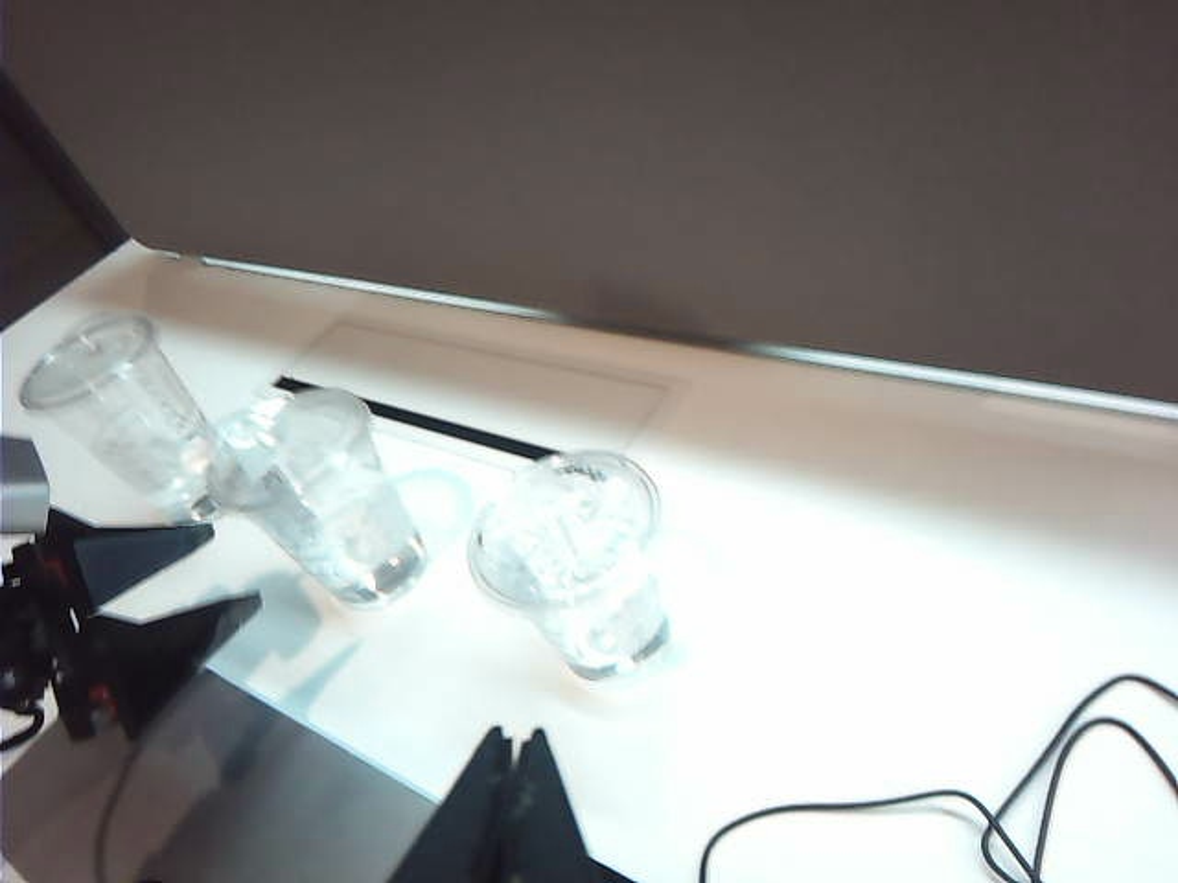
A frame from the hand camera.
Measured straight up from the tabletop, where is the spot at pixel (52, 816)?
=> 2.0 centimetres
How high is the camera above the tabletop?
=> 38.9 centimetres
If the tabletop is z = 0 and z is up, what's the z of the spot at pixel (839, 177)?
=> 15.7 centimetres
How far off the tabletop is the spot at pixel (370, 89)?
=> 21.6 centimetres
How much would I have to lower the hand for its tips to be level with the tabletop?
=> 30.2 centimetres
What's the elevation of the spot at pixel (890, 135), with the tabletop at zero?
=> 18.1 centimetres
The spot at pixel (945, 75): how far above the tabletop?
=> 21.1 centimetres
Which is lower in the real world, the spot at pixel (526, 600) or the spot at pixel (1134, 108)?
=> The spot at pixel (526, 600)
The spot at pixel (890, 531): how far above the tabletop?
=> 0.0 centimetres
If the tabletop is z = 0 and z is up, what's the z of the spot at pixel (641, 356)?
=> 0.0 centimetres
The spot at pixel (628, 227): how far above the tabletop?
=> 11.3 centimetres
